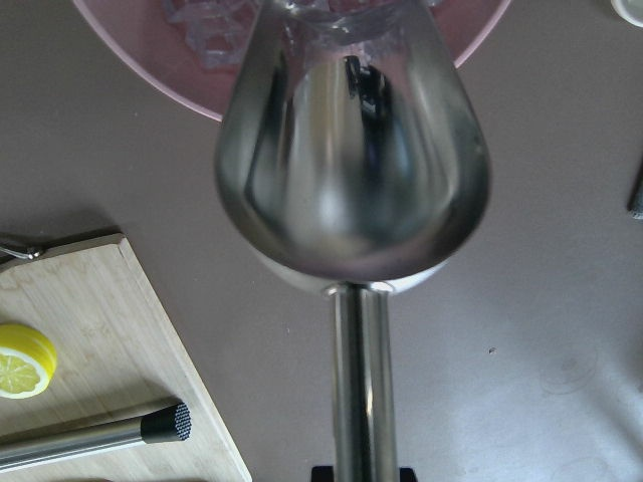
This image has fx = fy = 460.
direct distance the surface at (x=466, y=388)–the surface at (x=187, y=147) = 0.349 meters
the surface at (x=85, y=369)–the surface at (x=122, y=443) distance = 0.075 meters
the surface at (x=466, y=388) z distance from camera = 0.464 meters
